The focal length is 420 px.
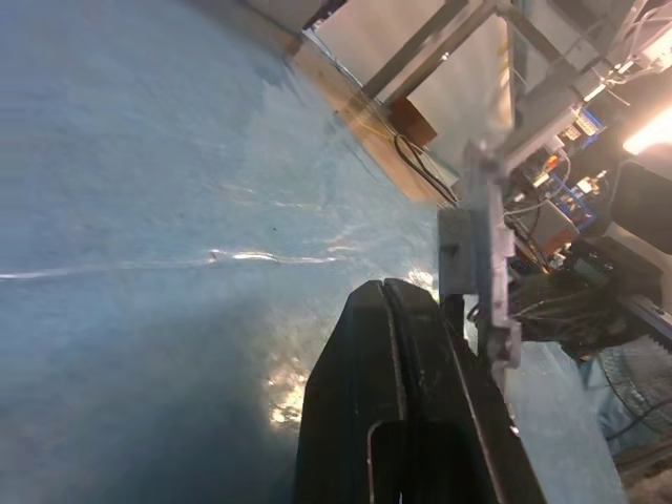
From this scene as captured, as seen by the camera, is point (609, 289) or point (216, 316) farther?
point (609, 289)

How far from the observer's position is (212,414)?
10.6cm

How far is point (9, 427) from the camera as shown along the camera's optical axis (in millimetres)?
73

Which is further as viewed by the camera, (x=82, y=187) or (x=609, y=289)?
(x=609, y=289)

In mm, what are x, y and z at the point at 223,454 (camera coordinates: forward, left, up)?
(100, 28, -49)

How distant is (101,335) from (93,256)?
0.026m

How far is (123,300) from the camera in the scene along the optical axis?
0.109m

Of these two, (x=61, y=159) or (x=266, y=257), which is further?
(x=266, y=257)

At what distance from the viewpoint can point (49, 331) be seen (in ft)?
0.294

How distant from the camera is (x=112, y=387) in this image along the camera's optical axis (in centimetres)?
9.1

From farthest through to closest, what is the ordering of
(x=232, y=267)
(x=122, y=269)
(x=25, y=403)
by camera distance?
(x=232, y=267) > (x=122, y=269) > (x=25, y=403)

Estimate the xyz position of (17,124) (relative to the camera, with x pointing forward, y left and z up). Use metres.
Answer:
(0.125, 0.099, 0.041)

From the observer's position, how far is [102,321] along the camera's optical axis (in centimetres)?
10.0

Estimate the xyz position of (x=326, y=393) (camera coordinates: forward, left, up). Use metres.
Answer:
(0.067, 0.002, -0.022)

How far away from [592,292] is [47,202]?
241 mm

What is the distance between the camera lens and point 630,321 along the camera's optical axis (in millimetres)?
209

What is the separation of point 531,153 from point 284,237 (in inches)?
29.99

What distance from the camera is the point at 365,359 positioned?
0.215ft

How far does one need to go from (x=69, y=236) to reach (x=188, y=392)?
0.175 ft

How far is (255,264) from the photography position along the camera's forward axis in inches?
6.58

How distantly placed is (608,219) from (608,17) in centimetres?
62.4

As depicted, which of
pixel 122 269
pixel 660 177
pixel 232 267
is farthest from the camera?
pixel 660 177
